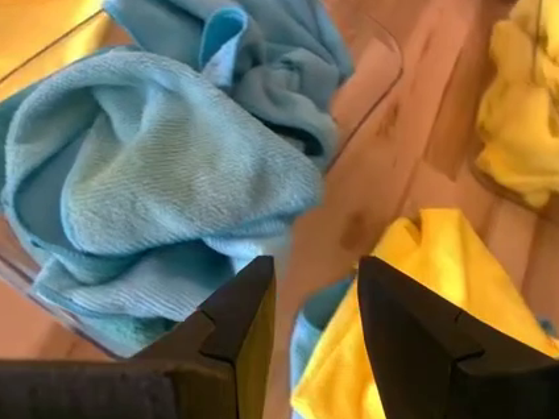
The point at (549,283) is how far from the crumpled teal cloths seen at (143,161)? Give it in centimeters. 37.1
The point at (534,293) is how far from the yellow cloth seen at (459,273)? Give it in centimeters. 11.5
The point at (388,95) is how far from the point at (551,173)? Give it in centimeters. 15.5
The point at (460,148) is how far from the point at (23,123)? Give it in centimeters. 36.2
